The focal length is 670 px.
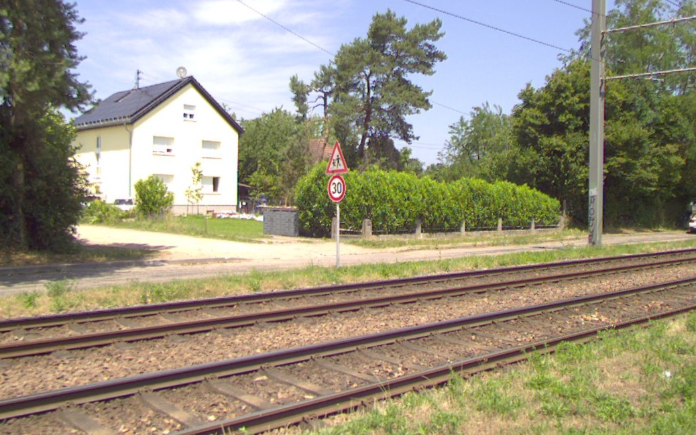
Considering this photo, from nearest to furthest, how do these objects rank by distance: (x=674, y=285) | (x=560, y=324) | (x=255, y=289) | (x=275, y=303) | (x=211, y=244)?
(x=560, y=324)
(x=275, y=303)
(x=255, y=289)
(x=674, y=285)
(x=211, y=244)

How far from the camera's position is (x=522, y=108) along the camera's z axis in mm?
40714

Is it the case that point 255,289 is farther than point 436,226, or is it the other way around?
point 436,226

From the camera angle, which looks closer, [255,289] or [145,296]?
[145,296]

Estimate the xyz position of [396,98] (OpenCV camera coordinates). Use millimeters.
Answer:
(3674, -8820, 51222)

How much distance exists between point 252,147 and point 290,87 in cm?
636

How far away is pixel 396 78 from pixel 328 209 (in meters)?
26.5

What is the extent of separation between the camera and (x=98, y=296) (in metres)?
10.7

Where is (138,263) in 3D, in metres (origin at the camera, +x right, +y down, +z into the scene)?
(-5.73, 1.22, 17.85)

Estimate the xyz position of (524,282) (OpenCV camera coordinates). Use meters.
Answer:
(3.74, 1.33, 14.51)

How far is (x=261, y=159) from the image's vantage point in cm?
5909

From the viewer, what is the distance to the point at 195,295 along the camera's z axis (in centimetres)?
1150

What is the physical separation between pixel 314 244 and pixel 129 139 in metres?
29.5

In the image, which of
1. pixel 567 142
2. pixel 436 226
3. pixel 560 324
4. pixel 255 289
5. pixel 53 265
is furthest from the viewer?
pixel 567 142

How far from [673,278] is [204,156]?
43.2 metres

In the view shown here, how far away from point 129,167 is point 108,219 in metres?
15.2

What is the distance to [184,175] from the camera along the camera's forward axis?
173 ft

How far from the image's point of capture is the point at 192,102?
53.1 meters

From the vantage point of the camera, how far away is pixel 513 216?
1351 inches

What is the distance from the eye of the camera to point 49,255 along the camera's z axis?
17533 mm

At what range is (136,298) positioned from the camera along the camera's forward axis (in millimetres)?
10851

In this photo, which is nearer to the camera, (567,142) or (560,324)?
(560,324)

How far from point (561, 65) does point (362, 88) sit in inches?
778
